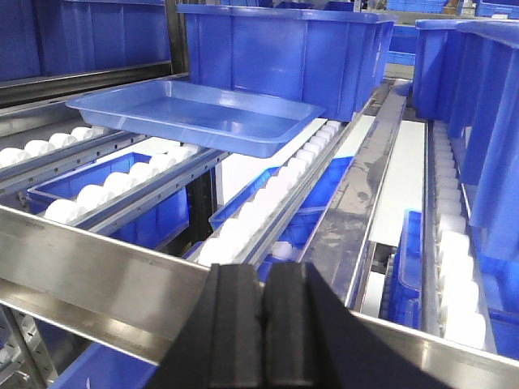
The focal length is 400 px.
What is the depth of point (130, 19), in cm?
88.6
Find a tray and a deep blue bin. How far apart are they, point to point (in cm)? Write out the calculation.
Tray: pixel (203, 113), depth ≈ 68.1 cm
Deep blue bin: pixel (276, 49), depth ≈ 69.3 cm
Gap across the image ≈ 16.9 cm
Depth gap = 69.3 − 68.1 = 1.2 cm
Total distance = √(gap across the image² + depth gap²) = √(16.9² + 1.2²) = 16.9 cm
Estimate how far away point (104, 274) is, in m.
0.285
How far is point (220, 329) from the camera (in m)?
0.083
